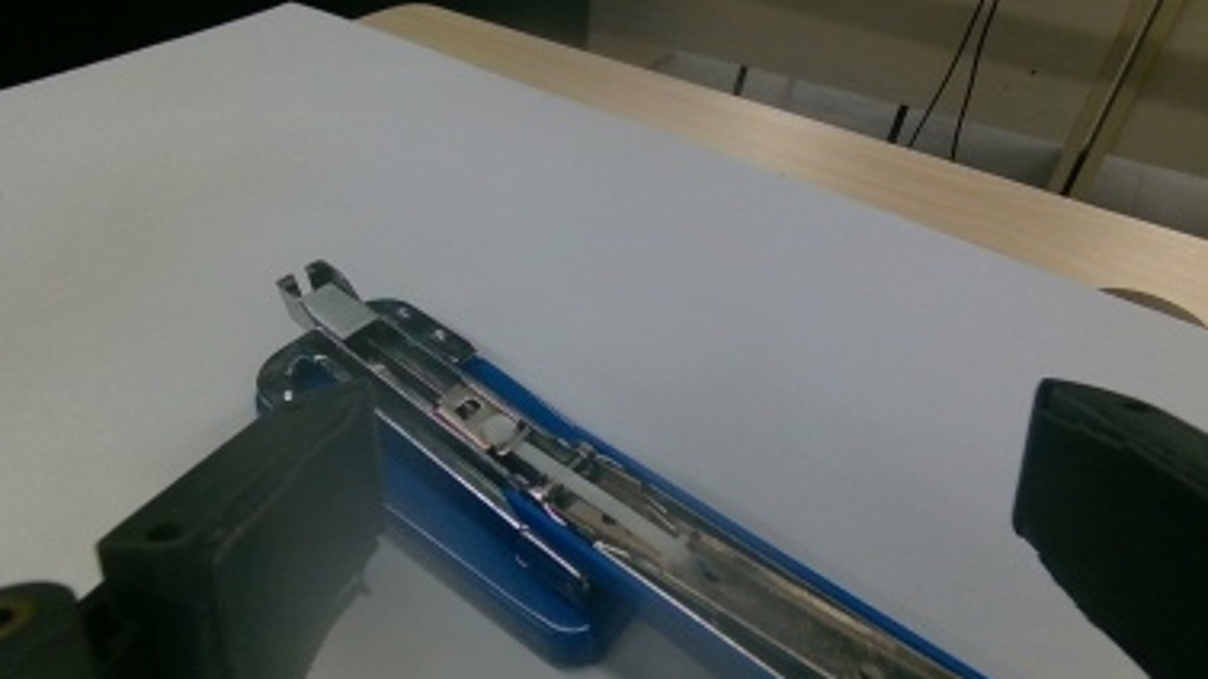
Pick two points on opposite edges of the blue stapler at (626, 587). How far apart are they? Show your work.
Actual size ≈ 4.6 cm
Edge pixels: (578, 662), (688, 493)
Size in the image = √((688 − 578)² + (662 − 493)²) = 202 px
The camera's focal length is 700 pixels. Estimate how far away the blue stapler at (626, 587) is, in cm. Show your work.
Distance = focal length × actual size / size in the image = 700 × 4.6 / 202 = 15.9 cm
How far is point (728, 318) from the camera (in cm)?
24.3
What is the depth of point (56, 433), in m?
0.208
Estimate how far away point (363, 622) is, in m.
0.165
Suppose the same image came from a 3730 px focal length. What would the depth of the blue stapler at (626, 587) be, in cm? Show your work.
Distance = focal length × actual size / size in the image = 3730 × 4.6 / 202 = 84.9 cm
